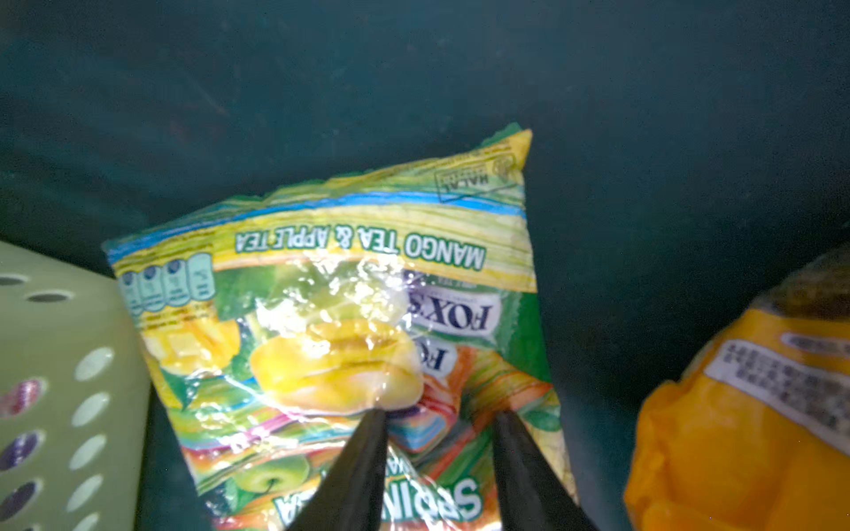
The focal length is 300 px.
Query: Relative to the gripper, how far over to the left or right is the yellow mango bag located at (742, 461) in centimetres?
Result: 6.5 cm to the right, more or less.
